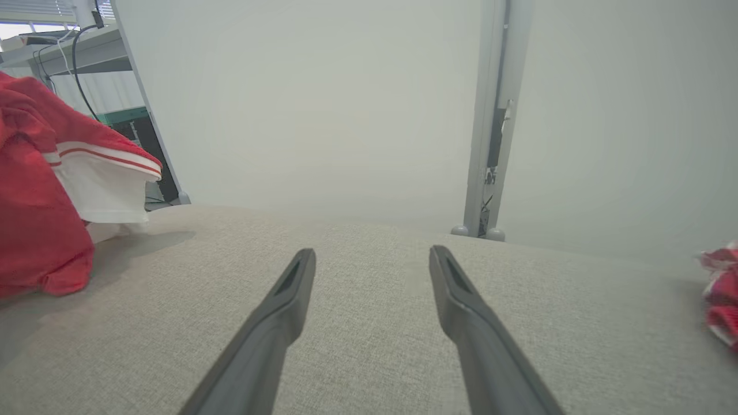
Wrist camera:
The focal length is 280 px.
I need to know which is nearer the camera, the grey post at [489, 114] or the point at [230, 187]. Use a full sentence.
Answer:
Comparing the grey post at [489, 114] and the point at [230, 187], the smaller distance from the camera belongs to the grey post at [489, 114].
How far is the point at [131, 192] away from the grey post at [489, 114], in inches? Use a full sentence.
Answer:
The direct distance between the point at [131, 192] and the grey post at [489, 114] works out to 22.3 in.
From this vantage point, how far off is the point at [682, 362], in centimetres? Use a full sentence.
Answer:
Seen from the camera, the point at [682, 362] lies at a depth of 17.7 cm.
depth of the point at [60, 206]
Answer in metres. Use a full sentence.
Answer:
In this image, the depth of the point at [60, 206] is roughly 0.267 m.
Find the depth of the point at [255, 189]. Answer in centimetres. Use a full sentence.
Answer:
The distance between the lens and the point at [255, 189] is 84.9 cm.
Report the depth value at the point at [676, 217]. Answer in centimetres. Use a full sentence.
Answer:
The z-distance from the camera to the point at [676, 217] is 47.1 cm.
